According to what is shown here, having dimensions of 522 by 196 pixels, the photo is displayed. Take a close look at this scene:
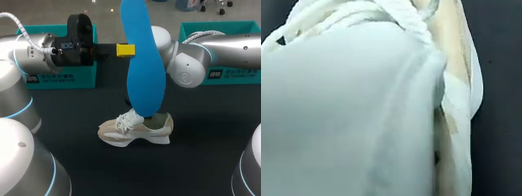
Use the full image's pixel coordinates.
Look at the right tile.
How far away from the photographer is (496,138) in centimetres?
13.5

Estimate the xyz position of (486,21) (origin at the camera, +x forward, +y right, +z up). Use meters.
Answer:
(0.148, 0.070, 0.061)

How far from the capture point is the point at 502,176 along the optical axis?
0.130m

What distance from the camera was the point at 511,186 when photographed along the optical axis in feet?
0.416

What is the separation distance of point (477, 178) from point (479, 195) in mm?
14

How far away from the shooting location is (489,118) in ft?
0.454

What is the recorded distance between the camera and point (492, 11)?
14.7 centimetres

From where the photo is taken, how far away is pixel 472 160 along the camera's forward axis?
0.138 m

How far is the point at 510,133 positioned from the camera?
132mm

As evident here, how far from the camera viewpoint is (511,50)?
13.9 centimetres

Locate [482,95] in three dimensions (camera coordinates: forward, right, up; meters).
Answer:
(0.140, 0.063, 0.003)

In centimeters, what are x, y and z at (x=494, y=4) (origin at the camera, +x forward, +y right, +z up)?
(14.8, 7.7, 7.9)

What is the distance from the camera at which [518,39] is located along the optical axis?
0.138 m

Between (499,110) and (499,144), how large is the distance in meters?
0.024

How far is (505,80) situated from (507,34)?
38 mm

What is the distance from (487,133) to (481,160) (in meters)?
0.020
